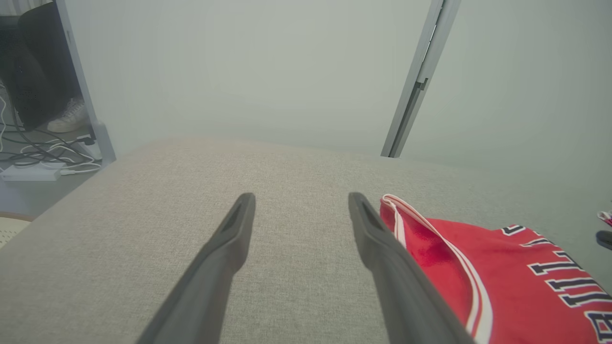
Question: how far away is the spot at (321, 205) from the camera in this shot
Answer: Around 30.7 centimeters.

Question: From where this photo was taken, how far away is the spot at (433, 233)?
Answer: Around 25.1 centimeters.

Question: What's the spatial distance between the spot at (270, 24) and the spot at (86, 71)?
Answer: Around 59.6 centimeters.

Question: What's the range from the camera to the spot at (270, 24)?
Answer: Around 61.8 centimeters.

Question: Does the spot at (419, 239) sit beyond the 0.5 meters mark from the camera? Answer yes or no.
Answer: No.

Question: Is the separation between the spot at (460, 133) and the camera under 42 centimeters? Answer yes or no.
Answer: No.

